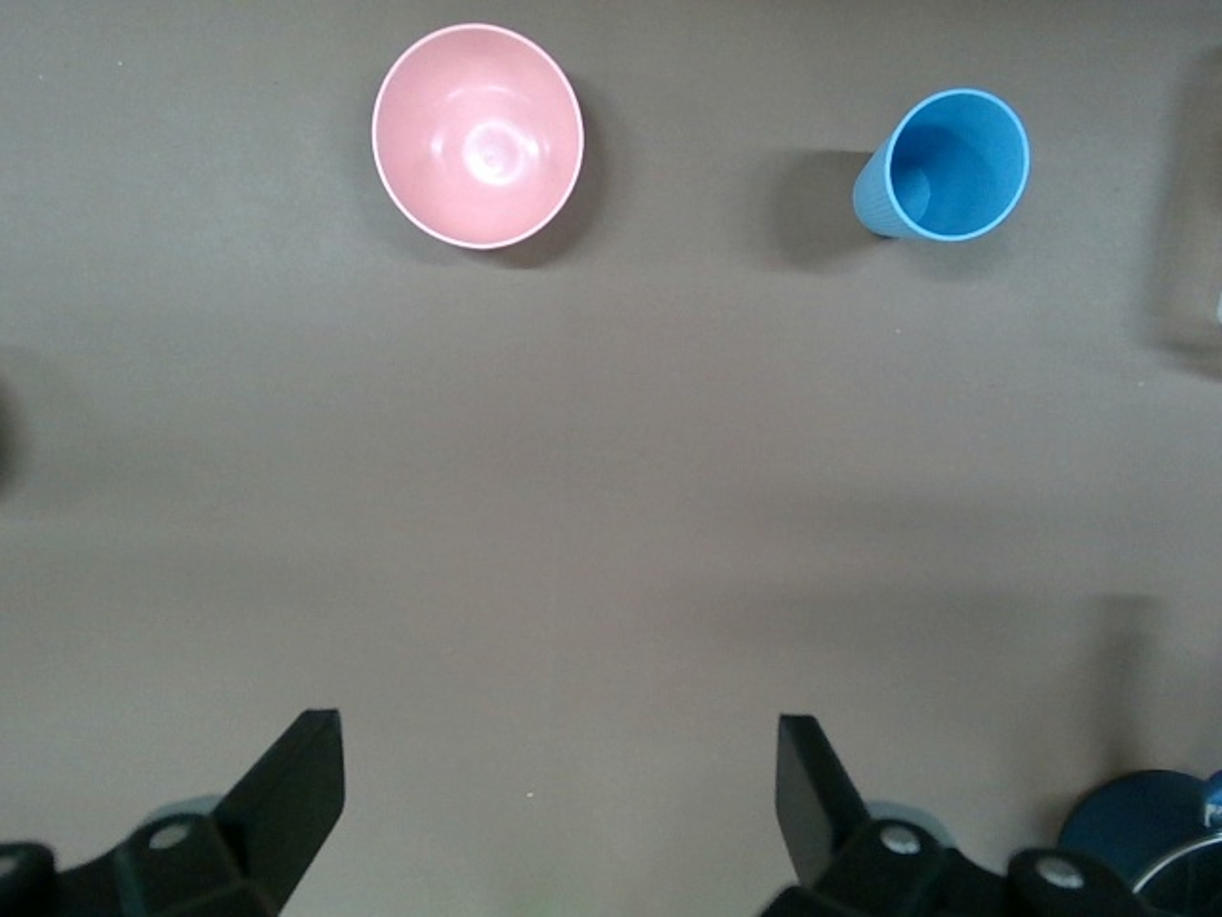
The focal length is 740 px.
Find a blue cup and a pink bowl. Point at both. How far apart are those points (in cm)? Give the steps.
Blue cup: at (948, 172), depth ≈ 49.4 cm
Pink bowl: at (478, 115), depth ≈ 50.2 cm
Offset across the image ≈ 32.0 cm
Depth offset = 50.2 − 49.4 = 0.8 cm
Distance = √(offset across the image² + depth offset²) = √(32.0² + 0.8²) = 32.0 cm
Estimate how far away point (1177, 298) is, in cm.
53.3
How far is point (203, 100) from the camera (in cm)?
51.5
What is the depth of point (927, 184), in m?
0.517
